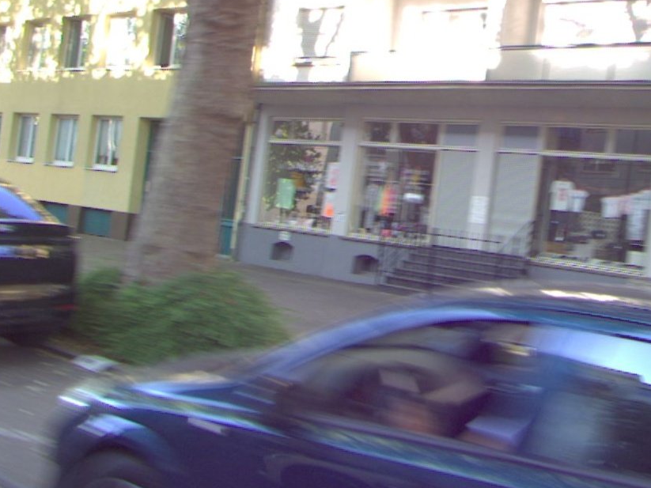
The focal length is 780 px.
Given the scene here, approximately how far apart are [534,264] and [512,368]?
13.2 metres

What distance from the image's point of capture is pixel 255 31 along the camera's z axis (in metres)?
8.52

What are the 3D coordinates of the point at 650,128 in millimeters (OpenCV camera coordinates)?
(6621, -2290, 15138)

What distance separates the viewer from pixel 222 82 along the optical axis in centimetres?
828

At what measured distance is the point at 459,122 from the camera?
18295 mm

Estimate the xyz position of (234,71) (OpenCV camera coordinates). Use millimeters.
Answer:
(-904, -1715, 8365)

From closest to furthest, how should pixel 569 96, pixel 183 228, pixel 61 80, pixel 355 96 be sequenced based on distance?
pixel 183 228, pixel 569 96, pixel 355 96, pixel 61 80

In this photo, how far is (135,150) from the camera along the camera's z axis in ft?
88.0

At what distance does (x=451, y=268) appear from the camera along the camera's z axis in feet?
56.7

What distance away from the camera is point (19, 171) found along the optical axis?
31.4m

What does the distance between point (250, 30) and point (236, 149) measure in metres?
1.21

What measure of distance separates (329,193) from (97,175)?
33.7ft

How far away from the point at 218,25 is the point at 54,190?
2317 cm

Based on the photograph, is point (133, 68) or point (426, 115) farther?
point (133, 68)

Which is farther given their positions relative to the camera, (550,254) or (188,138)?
(550,254)

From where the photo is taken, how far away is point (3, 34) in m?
34.5

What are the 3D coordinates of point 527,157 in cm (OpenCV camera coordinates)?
(453, -186, 1707)

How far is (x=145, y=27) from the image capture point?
88.1 ft

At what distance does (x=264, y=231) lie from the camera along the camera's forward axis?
890 inches

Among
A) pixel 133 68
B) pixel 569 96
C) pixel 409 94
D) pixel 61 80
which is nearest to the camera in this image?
pixel 569 96

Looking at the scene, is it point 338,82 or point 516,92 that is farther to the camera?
point 338,82

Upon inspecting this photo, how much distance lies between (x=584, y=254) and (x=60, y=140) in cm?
2065

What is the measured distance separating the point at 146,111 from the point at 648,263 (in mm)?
17332
